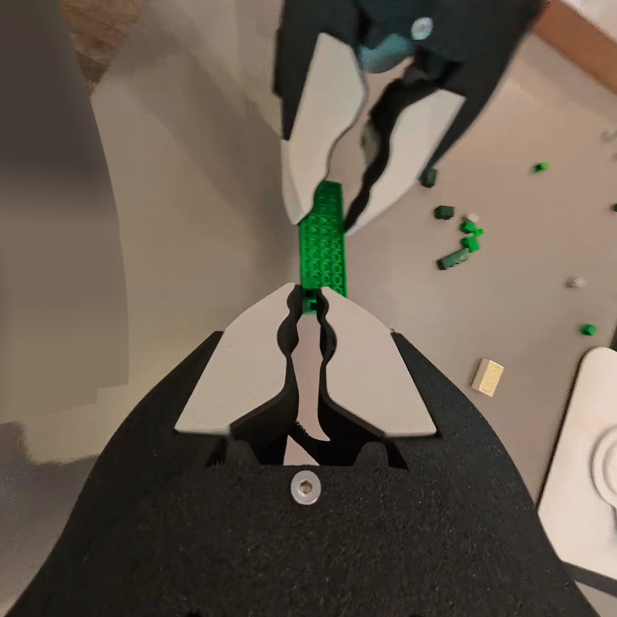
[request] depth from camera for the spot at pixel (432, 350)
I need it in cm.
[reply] 25.8 cm
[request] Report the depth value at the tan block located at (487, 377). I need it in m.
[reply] 0.254 m
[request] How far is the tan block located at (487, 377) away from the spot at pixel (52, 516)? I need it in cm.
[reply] 38.8 cm
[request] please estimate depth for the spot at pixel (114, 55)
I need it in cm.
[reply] 22.0 cm
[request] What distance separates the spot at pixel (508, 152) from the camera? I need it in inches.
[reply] 11.0 in
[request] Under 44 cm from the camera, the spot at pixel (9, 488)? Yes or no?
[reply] Yes
